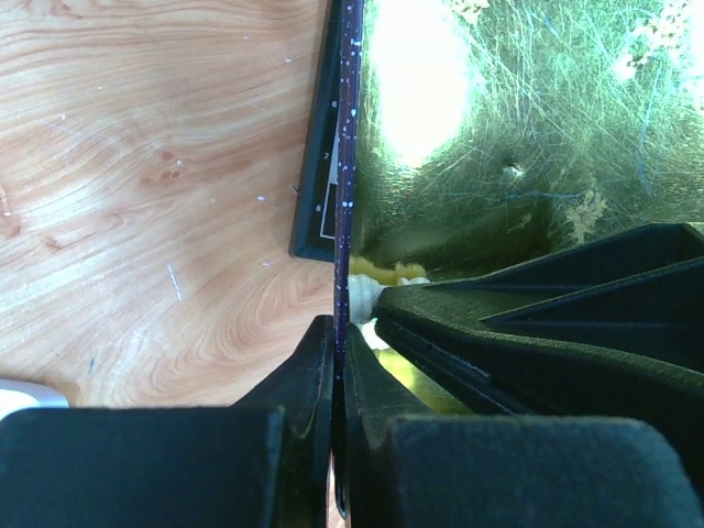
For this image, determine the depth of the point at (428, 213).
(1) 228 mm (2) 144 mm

(2)

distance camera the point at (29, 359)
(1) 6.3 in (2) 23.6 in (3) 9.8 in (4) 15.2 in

(3)

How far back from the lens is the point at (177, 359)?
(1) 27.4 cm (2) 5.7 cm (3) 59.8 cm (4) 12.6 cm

(1)

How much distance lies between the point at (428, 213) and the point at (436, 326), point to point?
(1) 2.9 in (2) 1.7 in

(2)

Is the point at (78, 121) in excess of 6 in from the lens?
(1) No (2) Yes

(2)

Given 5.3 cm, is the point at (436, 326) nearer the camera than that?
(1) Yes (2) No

(2)

